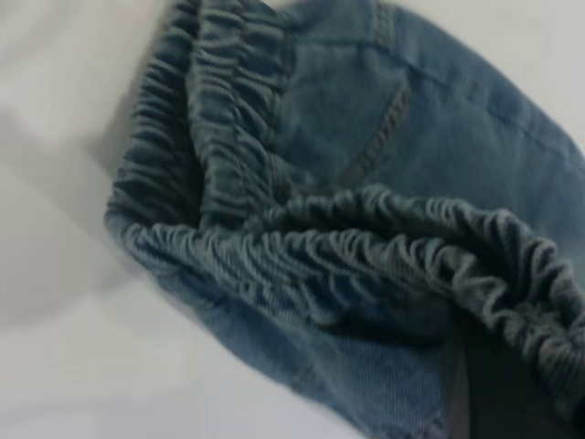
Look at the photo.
The spot at pixel (0, 329) and the spot at pixel (571, 369): which of them is farther from the lens? -> spot at pixel (0, 329)
Give me the direct distance from the spot at pixel (571, 369) to the spot at pixel (12, 133). (in centimeters) No need to be exact. Leave out the unit. -> 19
Estimate the depth separation of the spot at pixel (462, 340) relative to the spot at pixel (512, 422). (in centimeters) No need to be exact. Leave out the unit. -> 3
How far from the camera would you say the spot at pixel (12, 133) is (centimeters)? No need to be exact. Leave out the unit. -> 20
Not the pixel distance, the real one: how far is the spot at pixel (0, 329) from the spot at pixel (7, 305) (centimeters)? No need to be exact. Leave out the unit. -> 1
Which lies at the greater depth: the spot at pixel (563, 367) or the spot at pixel (7, 305)? -> spot at pixel (7, 305)
